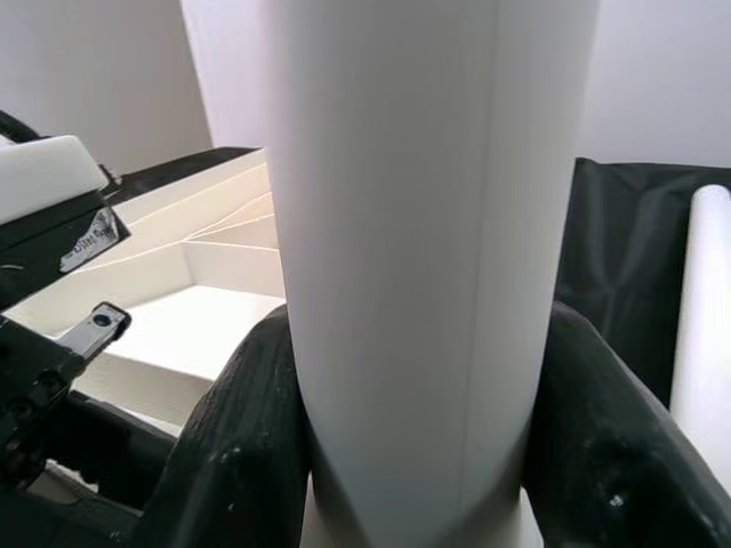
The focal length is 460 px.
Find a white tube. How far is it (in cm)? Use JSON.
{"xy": [425, 114], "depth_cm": 5.8}
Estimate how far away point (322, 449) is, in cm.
6.6
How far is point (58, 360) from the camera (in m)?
0.125
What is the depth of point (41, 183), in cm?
9.2
